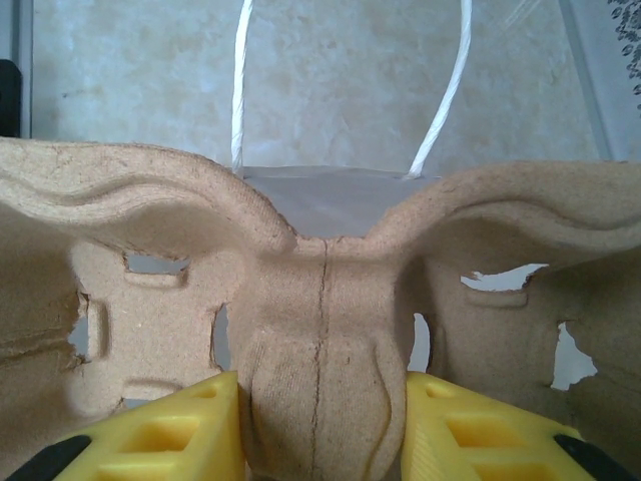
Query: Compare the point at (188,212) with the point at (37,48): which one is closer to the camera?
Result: point at (188,212)
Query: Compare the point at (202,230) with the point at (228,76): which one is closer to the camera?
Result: point at (202,230)
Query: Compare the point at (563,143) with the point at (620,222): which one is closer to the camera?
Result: point at (620,222)
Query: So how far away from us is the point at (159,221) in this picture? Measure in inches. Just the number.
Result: 3.5
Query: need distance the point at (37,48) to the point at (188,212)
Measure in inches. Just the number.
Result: 18.6
